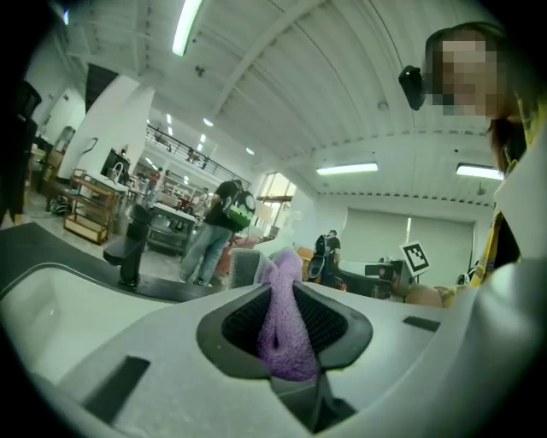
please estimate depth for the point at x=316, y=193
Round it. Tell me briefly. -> 4.7 meters, roughly.
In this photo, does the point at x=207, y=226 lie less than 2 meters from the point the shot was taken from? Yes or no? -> yes
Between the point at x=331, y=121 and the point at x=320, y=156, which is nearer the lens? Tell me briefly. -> The nearer one is the point at x=331, y=121.
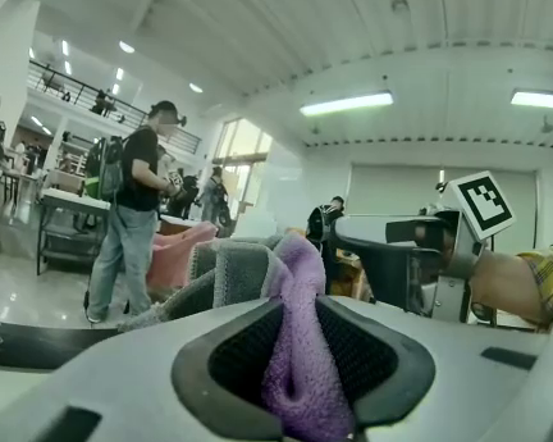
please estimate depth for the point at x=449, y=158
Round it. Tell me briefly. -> 2.6 meters, roughly.
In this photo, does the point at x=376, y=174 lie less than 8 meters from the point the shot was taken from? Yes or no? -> yes
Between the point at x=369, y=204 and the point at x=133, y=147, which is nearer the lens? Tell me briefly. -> The nearer one is the point at x=133, y=147.
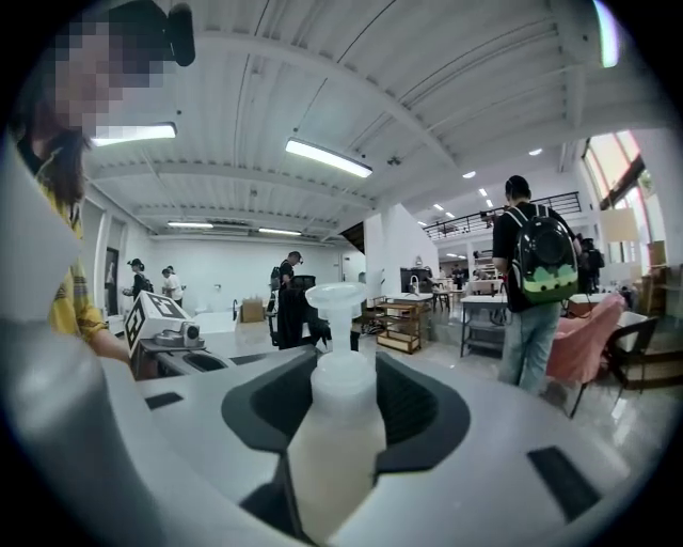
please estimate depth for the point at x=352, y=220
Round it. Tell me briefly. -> 4.4 meters, roughly.
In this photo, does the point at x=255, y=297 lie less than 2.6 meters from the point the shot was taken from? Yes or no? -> no
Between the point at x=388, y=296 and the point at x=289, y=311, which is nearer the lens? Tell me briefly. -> The nearer one is the point at x=289, y=311.
